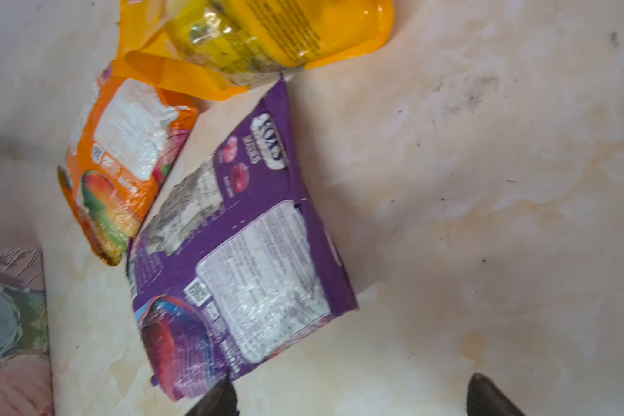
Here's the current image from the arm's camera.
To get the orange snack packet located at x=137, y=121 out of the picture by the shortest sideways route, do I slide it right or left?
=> left
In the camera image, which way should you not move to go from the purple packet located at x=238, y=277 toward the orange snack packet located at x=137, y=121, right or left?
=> right
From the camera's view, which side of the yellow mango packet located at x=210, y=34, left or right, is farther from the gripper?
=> left
